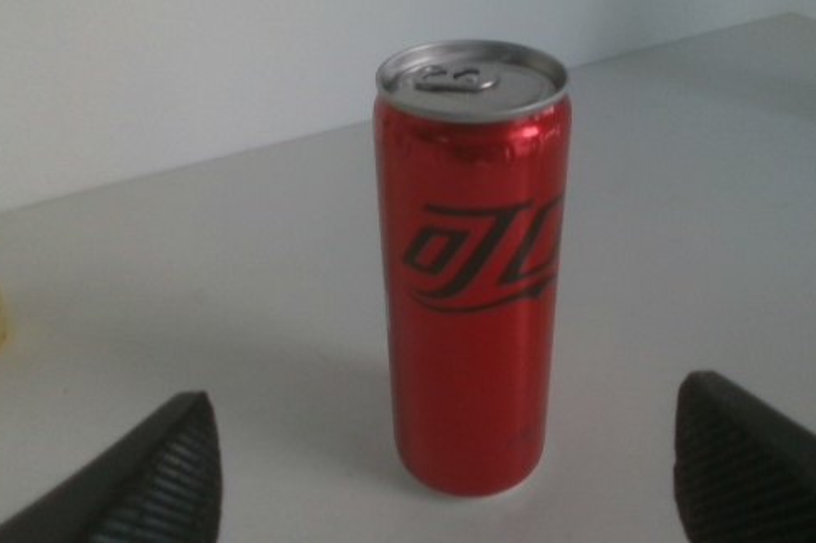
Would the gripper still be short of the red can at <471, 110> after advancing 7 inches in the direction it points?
no
